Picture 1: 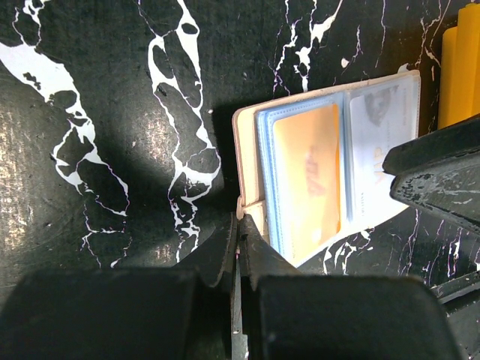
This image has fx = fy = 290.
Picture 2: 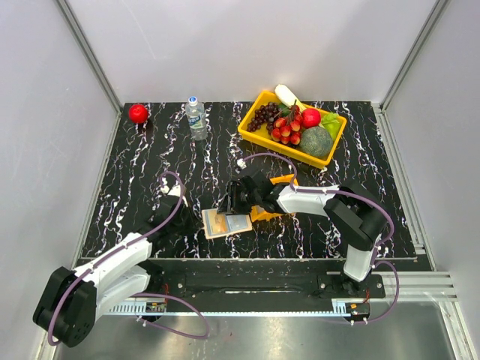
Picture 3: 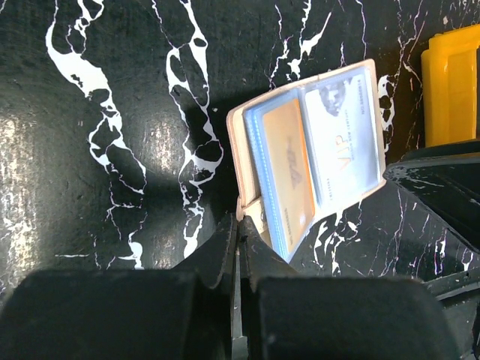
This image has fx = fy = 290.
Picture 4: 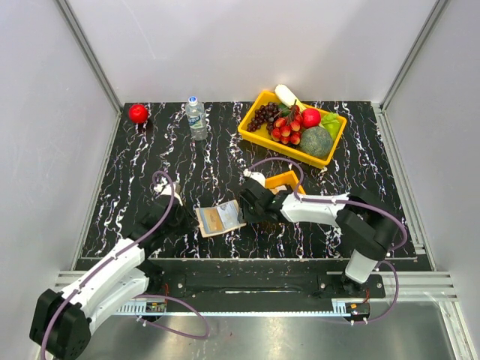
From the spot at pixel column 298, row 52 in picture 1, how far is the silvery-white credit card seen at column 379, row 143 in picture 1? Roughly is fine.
3 inches

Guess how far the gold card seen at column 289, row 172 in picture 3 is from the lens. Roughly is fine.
7 inches

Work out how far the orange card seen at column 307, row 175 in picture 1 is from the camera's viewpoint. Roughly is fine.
6 inches

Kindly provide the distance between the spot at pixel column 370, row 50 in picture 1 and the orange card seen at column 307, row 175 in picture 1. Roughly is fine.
4 inches

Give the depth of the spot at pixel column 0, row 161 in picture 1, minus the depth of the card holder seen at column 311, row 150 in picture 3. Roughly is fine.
-4 inches

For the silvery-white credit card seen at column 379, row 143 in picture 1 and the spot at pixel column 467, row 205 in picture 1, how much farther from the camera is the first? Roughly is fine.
3 inches

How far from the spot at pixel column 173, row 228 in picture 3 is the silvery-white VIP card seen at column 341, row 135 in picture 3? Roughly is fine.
5 inches

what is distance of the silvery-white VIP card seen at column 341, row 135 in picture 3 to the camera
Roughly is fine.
8 inches

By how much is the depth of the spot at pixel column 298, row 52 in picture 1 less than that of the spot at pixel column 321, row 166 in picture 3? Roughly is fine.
2 inches

